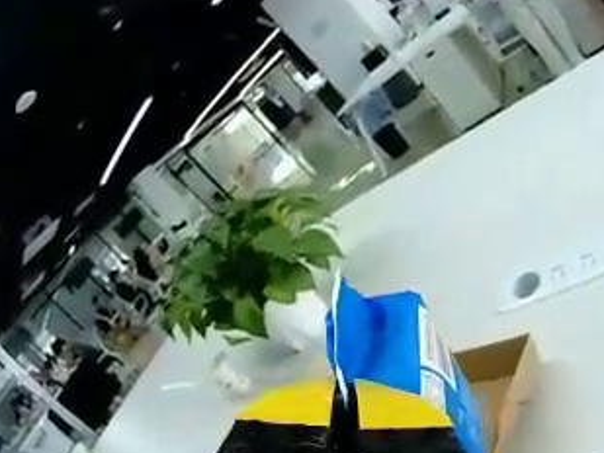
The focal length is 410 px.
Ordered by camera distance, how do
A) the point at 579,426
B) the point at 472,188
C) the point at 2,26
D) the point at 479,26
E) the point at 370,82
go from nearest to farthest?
the point at 579,426
the point at 472,188
the point at 2,26
the point at 479,26
the point at 370,82

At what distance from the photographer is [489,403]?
356 mm

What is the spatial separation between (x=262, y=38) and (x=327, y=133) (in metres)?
1.715

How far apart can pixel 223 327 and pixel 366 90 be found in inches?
124.10

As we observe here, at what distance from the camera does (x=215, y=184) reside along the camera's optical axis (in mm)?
5831

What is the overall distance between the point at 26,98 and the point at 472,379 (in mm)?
3623

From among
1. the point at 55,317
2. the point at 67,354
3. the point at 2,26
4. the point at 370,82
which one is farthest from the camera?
the point at 55,317

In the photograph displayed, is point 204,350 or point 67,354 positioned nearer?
point 204,350

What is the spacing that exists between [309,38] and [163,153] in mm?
2680

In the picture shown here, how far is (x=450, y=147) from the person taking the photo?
997 millimetres

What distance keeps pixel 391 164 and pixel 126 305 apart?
452.7 cm

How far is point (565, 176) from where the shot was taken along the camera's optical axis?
0.540m

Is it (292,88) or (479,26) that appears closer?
(479,26)

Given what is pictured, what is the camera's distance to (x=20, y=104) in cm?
275.7

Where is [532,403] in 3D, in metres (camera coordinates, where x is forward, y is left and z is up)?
(0.336, -0.219, -0.181)

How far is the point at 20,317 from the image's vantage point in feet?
16.759

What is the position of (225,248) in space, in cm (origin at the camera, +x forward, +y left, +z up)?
(70.7, 13.1, -4.0)

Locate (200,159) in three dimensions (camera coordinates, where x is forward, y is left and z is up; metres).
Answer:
(5.735, 1.456, 0.934)

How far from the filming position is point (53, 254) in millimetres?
5484

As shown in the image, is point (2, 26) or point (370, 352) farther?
point (2, 26)

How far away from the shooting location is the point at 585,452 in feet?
0.823

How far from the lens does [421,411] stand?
8.8cm

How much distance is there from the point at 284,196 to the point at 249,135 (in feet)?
17.240
